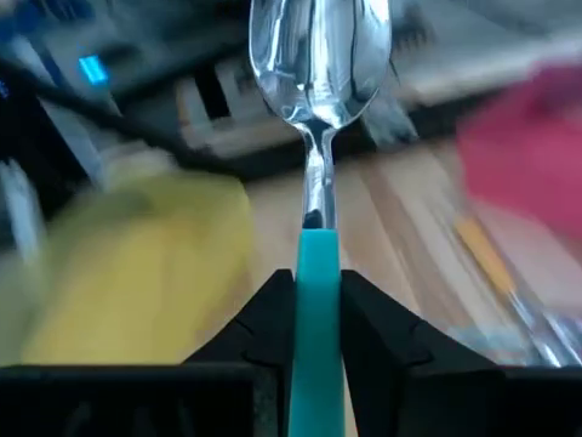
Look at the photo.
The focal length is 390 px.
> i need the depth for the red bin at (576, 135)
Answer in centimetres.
42
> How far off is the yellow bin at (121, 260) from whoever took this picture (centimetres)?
42
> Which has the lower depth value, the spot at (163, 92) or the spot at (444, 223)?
spot at (444, 223)
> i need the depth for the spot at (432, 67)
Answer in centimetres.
60
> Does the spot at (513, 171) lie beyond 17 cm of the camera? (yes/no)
yes
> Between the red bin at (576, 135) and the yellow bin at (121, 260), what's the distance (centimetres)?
50
